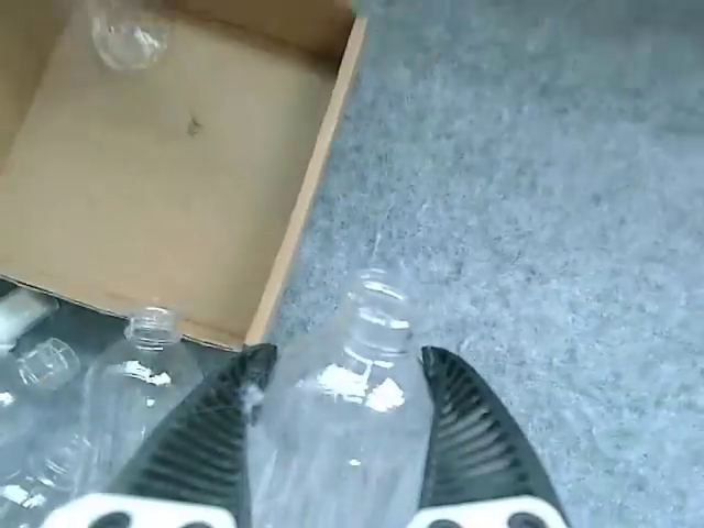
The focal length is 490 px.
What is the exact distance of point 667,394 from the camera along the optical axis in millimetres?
246

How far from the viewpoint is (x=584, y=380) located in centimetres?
24.4

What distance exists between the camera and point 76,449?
21.9 centimetres

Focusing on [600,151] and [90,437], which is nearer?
[90,437]

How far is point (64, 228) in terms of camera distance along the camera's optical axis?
0.23m

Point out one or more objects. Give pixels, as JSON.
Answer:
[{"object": "bare bottle", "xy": [354, 429]}]

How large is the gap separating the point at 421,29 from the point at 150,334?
0.20 metres

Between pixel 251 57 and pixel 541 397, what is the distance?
0.730 ft

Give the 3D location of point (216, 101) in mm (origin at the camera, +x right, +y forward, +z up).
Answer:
(-74, 249, 82)

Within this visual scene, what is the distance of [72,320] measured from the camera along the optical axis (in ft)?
0.76

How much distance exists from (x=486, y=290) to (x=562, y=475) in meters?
0.09

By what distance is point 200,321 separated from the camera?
23.3cm

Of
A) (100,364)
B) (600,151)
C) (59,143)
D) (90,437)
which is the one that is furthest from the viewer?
(600,151)

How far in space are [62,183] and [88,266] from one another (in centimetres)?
4.3

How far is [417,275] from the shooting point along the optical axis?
24.6 centimetres

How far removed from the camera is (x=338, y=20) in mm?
225

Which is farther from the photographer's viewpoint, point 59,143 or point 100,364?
point 59,143

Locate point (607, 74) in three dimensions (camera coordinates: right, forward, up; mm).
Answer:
(131, 268, 103)
